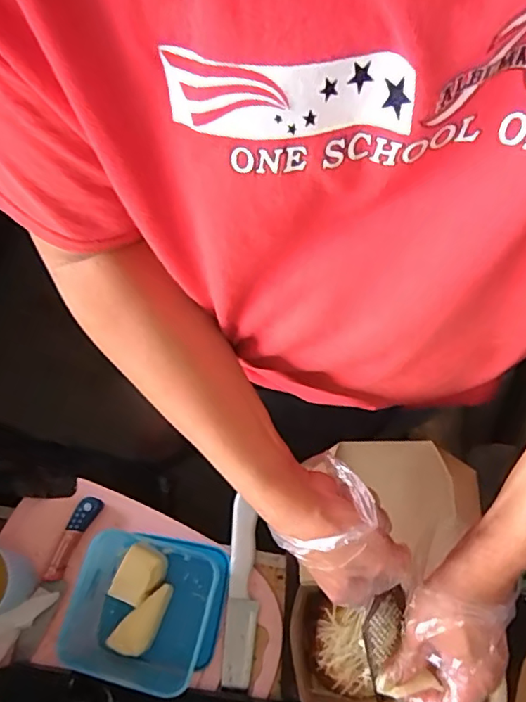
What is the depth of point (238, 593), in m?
0.58
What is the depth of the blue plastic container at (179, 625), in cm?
55.7
